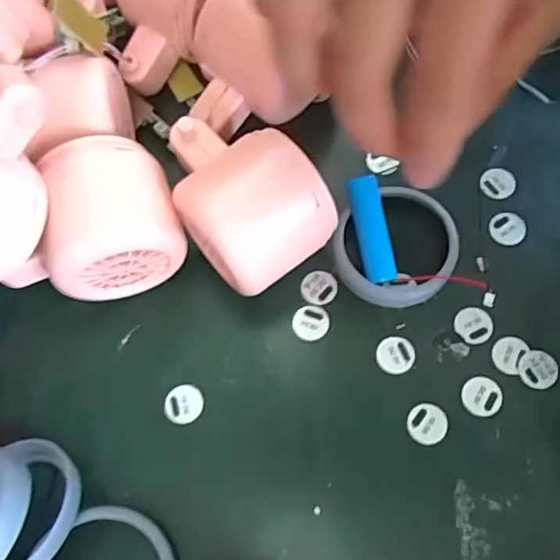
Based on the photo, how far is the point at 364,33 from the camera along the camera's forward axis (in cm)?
14.5

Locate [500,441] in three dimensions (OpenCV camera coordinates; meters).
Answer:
(0.094, 0.069, 0.227)

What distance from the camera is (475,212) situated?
10.47 inches

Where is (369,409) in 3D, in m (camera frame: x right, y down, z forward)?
(0.039, 0.057, 0.236)

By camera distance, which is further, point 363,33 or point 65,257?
point 65,257

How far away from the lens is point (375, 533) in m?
0.22

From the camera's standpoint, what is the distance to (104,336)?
0.25 meters

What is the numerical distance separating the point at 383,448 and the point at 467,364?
0.05 meters

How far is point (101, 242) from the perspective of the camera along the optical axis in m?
0.21

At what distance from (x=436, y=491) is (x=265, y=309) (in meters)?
0.11

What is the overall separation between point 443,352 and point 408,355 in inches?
0.62

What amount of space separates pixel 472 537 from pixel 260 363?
11.3 centimetres

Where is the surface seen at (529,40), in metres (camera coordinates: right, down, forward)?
(0.075, -0.072, 0.164)

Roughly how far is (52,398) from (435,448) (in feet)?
0.57

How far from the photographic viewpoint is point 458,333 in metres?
0.24

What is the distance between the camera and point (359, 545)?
8.44 inches

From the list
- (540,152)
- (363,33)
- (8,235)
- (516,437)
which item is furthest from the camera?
(540,152)

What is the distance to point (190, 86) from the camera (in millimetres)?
293

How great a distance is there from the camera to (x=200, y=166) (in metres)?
0.23

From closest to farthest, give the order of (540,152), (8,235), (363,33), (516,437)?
1. (363,33)
2. (8,235)
3. (516,437)
4. (540,152)

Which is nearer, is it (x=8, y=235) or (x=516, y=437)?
(x=8, y=235)

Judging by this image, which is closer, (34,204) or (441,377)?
(34,204)

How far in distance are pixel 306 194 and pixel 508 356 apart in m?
0.12
